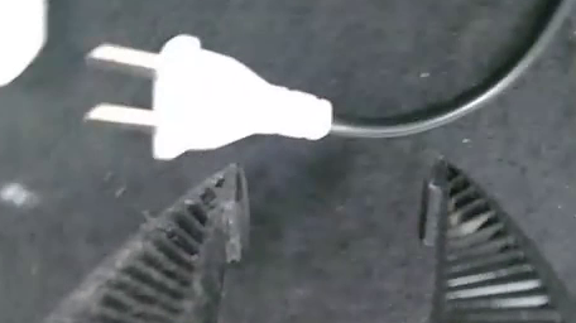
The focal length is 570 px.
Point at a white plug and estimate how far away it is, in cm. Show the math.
Location: (214, 101)
Opposite edges: (200, 43), (213, 148)
Size in the image = √((213 − 200)² + (148 − 43)²) = 106 px
Physical size ≈ 2.5 cm
Depth = focal length × physical size ÷ size in the image = 570 × 2.5 ÷ 106 = 13.4 cm
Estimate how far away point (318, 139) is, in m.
0.141
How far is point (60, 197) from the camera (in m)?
0.134
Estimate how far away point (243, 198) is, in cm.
11.9
